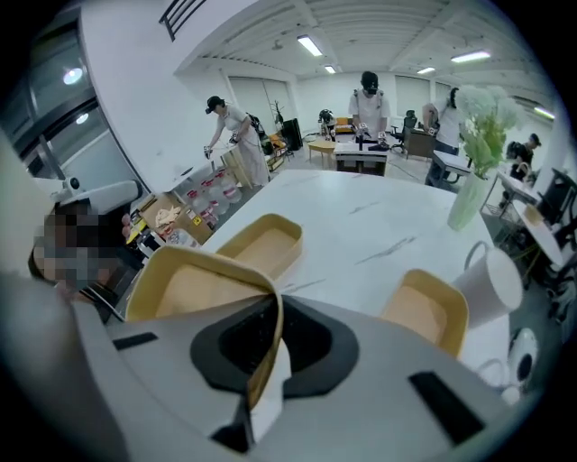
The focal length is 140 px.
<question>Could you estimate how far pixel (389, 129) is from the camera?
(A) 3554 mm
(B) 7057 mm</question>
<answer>(A)</answer>
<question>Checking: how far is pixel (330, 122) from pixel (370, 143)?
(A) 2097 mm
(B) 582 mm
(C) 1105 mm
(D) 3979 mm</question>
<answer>(A)</answer>
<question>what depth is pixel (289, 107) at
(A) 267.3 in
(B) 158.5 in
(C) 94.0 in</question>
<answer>(B)</answer>
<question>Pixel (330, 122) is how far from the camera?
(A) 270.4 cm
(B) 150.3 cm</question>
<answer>(A)</answer>
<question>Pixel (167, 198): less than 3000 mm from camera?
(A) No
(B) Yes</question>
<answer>(B)</answer>
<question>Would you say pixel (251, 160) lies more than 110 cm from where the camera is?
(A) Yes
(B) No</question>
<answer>(A)</answer>
